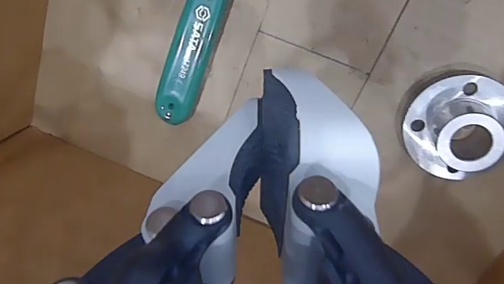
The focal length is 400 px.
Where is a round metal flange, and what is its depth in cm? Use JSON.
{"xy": [462, 124], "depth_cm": 17.9}
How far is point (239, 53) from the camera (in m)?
0.211
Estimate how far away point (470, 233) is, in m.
0.223
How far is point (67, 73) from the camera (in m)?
0.228
